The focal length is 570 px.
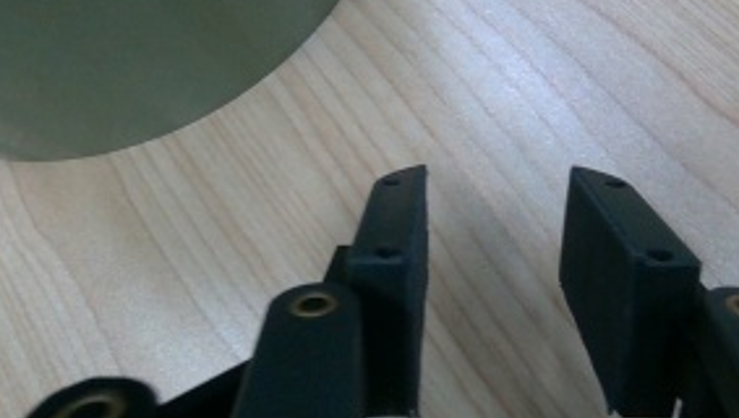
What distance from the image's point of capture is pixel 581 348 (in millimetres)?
110

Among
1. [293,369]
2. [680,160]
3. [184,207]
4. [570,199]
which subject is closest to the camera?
[293,369]

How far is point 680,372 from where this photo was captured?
69 mm

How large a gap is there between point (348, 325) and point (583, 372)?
64mm

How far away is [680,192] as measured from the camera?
114mm

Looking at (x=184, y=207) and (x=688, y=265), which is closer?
(x=688, y=265)

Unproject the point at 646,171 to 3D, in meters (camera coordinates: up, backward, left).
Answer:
(0.008, -0.117, -0.060)

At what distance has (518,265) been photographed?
0.118 m

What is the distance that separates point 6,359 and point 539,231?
12.0cm

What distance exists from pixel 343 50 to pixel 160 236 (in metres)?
0.062

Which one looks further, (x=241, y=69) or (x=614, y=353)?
(x=241, y=69)

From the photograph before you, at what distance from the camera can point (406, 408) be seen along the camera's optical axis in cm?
7.9

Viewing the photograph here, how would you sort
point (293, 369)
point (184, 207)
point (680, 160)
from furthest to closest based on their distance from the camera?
point (184, 207) → point (680, 160) → point (293, 369)

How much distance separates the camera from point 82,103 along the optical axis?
129mm

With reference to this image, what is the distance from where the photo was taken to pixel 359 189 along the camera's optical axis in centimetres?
13.0

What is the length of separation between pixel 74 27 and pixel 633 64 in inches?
4.58

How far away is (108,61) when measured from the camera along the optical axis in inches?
4.74

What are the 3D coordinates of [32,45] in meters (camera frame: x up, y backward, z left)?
(0.030, -0.111, 0.061)

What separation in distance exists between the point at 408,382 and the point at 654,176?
7.5cm

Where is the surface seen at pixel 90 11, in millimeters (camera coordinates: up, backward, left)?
(36, -109, 51)

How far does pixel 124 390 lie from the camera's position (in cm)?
6.2

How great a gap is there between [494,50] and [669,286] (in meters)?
0.082

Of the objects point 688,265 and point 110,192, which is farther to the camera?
point 110,192
